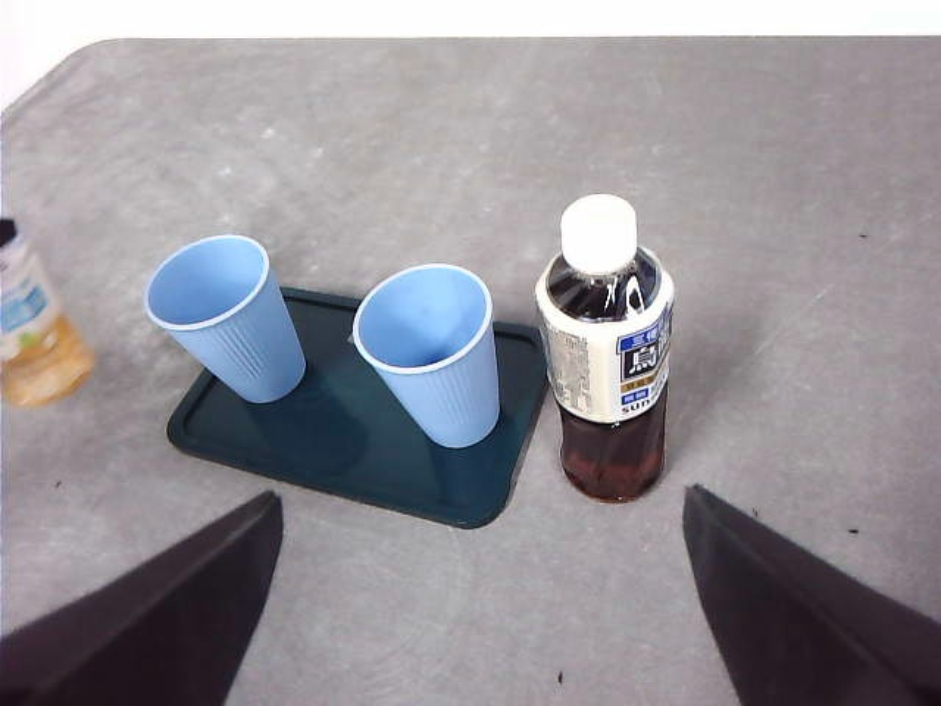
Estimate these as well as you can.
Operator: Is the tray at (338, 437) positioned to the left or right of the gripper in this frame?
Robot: left
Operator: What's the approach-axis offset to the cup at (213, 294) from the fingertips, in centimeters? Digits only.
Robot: 35.5
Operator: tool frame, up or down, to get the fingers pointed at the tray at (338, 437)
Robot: down
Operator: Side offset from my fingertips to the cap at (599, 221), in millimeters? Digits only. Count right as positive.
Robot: 47
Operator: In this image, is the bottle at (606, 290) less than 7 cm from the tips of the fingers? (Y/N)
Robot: N.
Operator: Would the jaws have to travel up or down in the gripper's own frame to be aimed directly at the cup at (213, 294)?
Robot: down
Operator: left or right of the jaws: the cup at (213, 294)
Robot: left
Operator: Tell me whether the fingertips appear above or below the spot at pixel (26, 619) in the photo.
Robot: Above.
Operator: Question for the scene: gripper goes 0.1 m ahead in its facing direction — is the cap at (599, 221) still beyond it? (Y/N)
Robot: Y.
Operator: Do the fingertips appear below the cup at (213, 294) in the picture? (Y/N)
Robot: Y.
